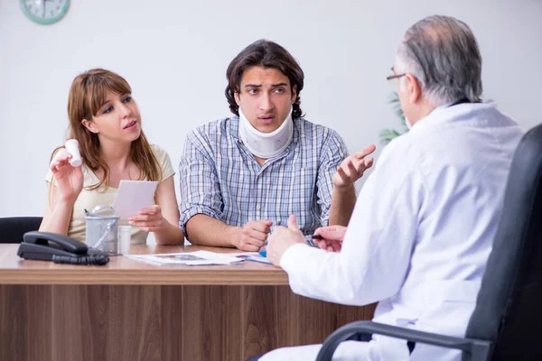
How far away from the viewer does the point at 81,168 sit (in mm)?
2391

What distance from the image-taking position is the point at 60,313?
207 cm

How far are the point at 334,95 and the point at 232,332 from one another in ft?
8.83

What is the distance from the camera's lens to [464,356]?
3.80 ft

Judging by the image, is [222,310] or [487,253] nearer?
[487,253]

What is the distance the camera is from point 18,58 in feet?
14.5

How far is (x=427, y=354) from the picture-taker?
1.28 metres

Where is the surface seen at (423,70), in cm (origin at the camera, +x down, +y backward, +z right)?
(-22, -138, 31)

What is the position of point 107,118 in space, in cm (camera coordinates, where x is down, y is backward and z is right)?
(-24, -263, -64)

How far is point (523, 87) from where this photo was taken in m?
4.62

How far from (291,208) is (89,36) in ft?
7.82

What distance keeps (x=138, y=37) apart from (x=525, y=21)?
2614 millimetres

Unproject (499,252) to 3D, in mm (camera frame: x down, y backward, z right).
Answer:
(119, -1122, 380)

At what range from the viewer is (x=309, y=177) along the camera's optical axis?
275 centimetres

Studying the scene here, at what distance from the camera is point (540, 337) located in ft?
3.87

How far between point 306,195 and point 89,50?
2.35 meters

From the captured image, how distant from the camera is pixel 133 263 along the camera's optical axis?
179cm

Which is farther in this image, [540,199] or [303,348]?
[303,348]

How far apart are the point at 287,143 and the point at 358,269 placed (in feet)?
4.97

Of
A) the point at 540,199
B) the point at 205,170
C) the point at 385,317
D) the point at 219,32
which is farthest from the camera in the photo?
the point at 219,32

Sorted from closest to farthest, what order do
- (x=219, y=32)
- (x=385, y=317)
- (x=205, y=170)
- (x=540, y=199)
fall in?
(x=540, y=199) → (x=385, y=317) → (x=205, y=170) → (x=219, y=32)

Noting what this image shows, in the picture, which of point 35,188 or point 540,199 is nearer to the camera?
point 540,199

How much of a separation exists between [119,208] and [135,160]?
667 mm
